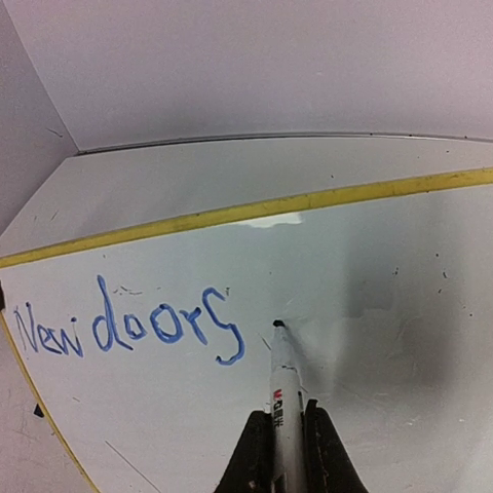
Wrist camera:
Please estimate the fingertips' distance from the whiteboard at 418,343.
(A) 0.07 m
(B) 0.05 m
(A)
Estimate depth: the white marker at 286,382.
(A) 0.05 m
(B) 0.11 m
(B)
